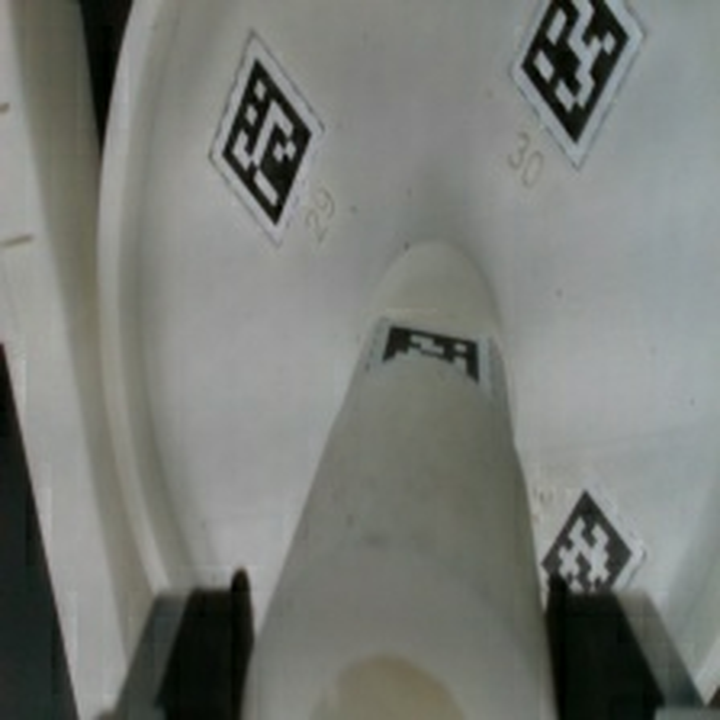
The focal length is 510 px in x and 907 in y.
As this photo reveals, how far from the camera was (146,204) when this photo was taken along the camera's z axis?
155 millimetres

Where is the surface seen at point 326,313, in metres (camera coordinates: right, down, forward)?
(-0.013, -0.007, 0.163)

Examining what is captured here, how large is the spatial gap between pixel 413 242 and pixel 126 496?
0.104 meters

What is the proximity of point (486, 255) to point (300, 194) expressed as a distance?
0.190ft

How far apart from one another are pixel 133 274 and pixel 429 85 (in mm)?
95

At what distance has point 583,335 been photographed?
155 millimetres

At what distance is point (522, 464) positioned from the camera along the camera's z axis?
0.165 m

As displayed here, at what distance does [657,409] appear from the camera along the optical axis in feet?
0.514

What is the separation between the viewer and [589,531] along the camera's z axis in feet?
0.546

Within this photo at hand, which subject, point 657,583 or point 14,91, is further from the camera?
point 657,583

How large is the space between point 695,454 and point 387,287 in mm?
100

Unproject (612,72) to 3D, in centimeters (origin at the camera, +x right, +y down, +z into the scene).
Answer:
(6.8, -4.4, 14.1)

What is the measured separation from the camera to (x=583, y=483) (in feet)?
0.538

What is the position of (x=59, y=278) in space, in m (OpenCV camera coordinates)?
(-0.088, -0.012, 0.146)

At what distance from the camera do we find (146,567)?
174 millimetres

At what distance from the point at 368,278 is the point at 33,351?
10.0 cm

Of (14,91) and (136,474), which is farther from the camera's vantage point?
(136,474)

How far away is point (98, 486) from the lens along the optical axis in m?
0.158

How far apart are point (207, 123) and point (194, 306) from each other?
0.034m

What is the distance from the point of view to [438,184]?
15.2 centimetres
